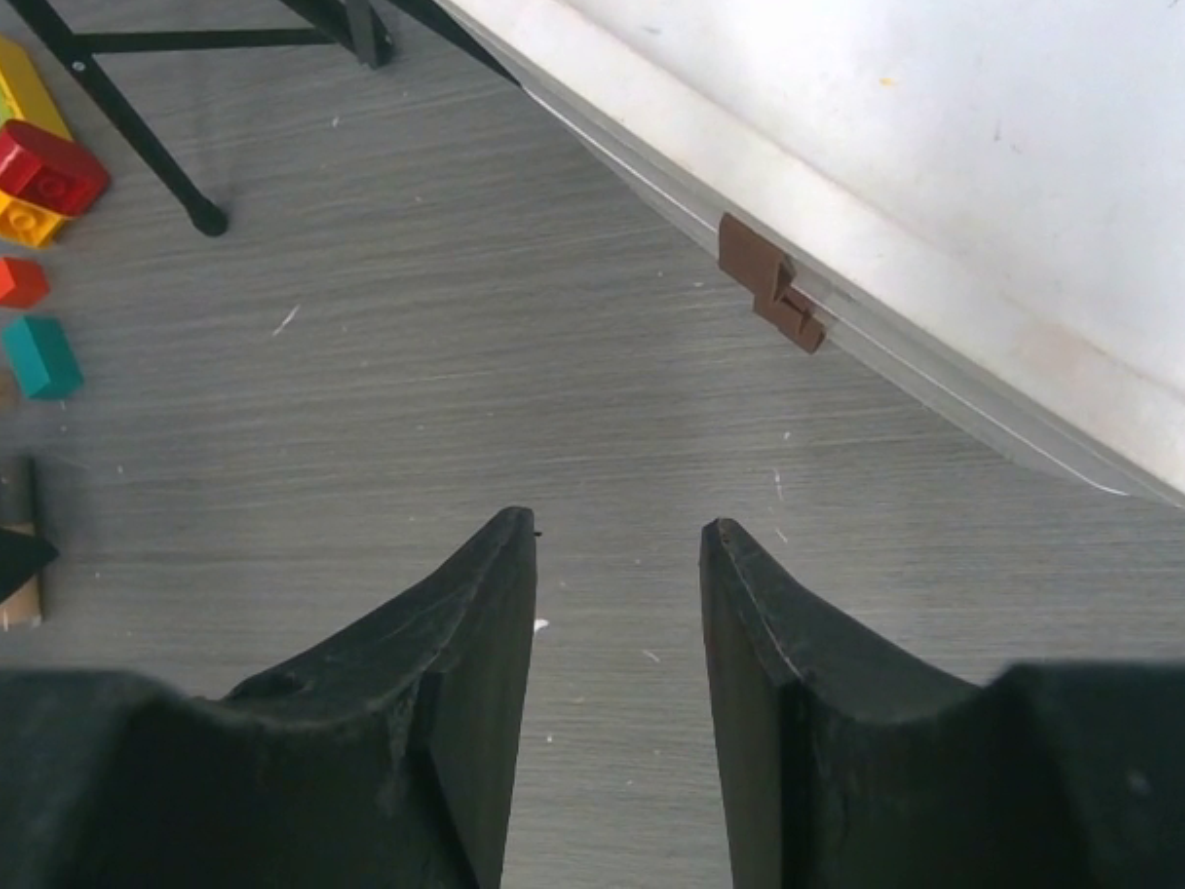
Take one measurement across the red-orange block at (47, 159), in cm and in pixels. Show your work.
Actual size ≈ 4.6 cm
Opposite edges: (29, 201), (58, 134)
Apparent size = √((58 − 29)² + (201 − 134)²) = 73 px
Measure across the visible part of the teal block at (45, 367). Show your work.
Actual size ≈ 5.7 cm
Opposite edges: (24, 316), (58, 399)
Apparent size = √((58 − 24)² + (399 − 316)²) = 90 px
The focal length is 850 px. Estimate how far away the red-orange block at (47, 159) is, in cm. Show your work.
Distance = focal length × actual size / apparent size = 850 × 4.6 / 73 = 53.6 cm
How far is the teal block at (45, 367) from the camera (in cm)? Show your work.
Distance = focal length × actual size / apparent size = 850 × 5.7 / 90 = 53.8 cm
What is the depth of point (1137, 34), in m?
0.17
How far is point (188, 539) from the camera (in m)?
0.53
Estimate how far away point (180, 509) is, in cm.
53.6
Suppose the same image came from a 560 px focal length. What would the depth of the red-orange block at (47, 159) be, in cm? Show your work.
Distance = focal length × actual size / apparent size = 560 × 4.6 / 73 = 35.3 cm
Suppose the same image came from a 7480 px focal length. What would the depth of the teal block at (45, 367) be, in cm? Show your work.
Distance = focal length × actual size / apparent size = 7480 × 5.7 / 90 = 473.7 cm
